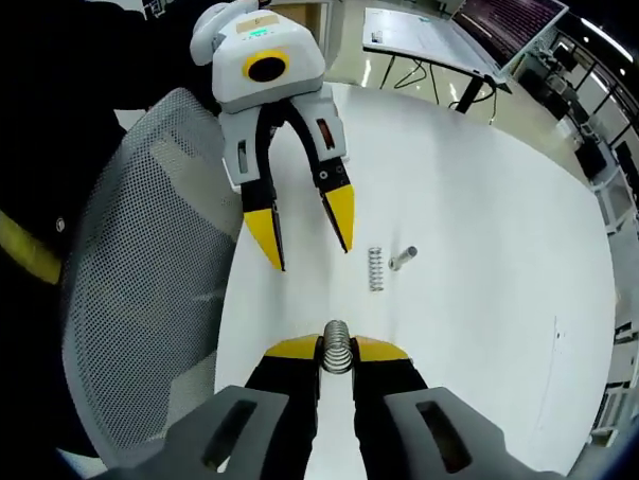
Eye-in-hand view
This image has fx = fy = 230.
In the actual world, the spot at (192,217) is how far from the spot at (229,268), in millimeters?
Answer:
around 94 millimeters
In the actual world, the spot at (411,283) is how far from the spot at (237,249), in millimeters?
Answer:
around 222 millimeters
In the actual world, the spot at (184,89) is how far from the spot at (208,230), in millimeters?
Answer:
around 174 millimeters
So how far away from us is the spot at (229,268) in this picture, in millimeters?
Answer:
around 296 millimeters
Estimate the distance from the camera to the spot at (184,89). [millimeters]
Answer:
around 171 millimeters
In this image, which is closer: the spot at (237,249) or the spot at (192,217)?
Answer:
the spot at (192,217)
